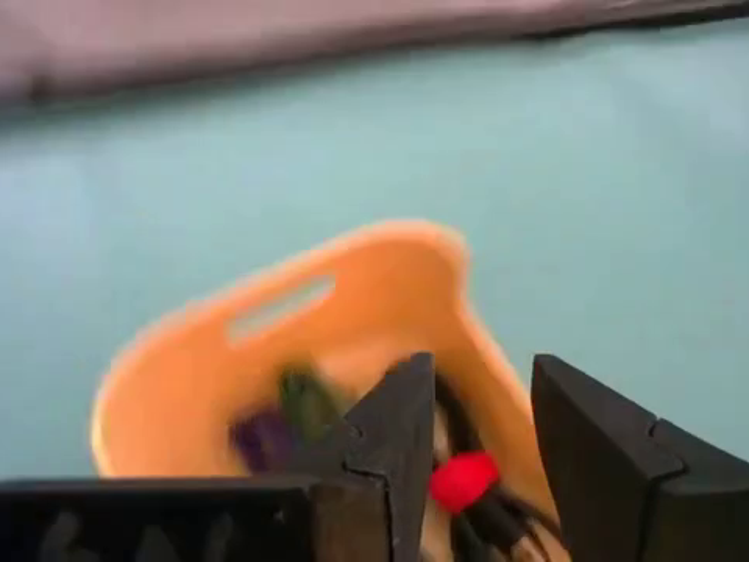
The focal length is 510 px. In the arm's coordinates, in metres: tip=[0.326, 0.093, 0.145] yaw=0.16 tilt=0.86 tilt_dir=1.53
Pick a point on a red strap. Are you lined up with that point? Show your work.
Red strap: pixel (464, 476)
Going straight down, the gripper lands at: (394, 471)
Gap right in the picture ~ 0.027 m
Gap up in the picture ~ -0.005 m
Picture right, in the arm's axes = (cos(yaw), sin(yaw)) = (cos(0.16), sin(0.16)) = (0.987, 0.159)
Picture up, in the arm's axes = (-sin(yaw), cos(yaw)) = (-0.159, 0.987)
Move = gap right * picture right + gap up * picture up = 0.027 * (0.987, 0.159) + (-0.005) * (-0.159, 0.987) = (0.027, -0.001) m
Target = tip + move = (0.326, 0.093) + (0.027, -0.001) = (0.353, 0.092) m
Length of the move = sqrt(0.027**2 + (-0.001)**2) = 0.027 m
Lined up (within 0.02 m)? 0.027 >= 0.02, so no
